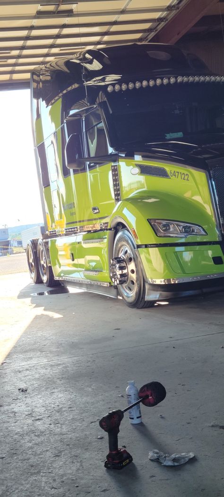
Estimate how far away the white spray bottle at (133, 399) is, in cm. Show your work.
Endpoints: (130, 381), (136, 424)
True span: about 24.4 cm
Apparent span = sqrt((136 - 130)^2 + (424 - 381)^2) = 43 px
Focal length: about 560 px
Distance = focal length * true span / apparent span = 560 * 24.4 / 43 = 317.8 cm
